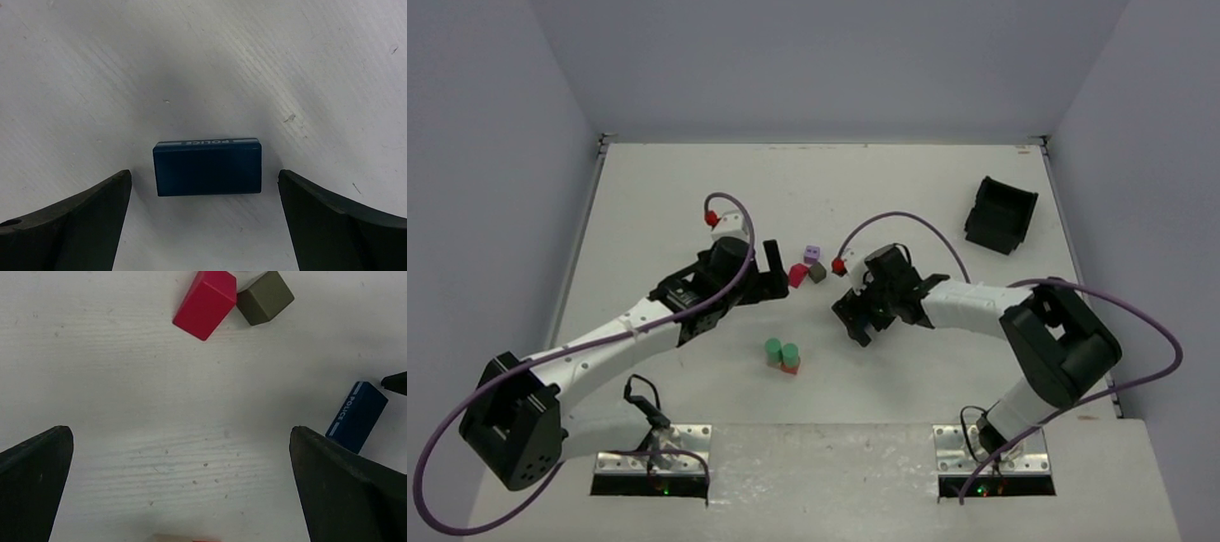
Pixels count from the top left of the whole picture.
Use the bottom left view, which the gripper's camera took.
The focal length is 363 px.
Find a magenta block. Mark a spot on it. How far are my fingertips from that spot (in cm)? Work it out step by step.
Where the fingertips would meet: at (177, 451), depth ≈ 14.8 cm
Magenta block: at (205, 299), depth ≈ 25.3 cm
Ahead = object depth − fingertip depth = 25.3 − 14.8 = 10.5 cm
Right of the fingertips ≈ 1.4 cm
Down from the fingertips ≈ -8.9 cm
Distance = √(ahead² + right² + down²) = √(10.5² + 1.4² + (-8.9)²) = 13.8 cm
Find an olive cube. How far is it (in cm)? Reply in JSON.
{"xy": [265, 296], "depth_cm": 26.2}
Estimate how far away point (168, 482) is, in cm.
27.1
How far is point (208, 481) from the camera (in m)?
0.281
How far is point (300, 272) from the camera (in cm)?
30.4
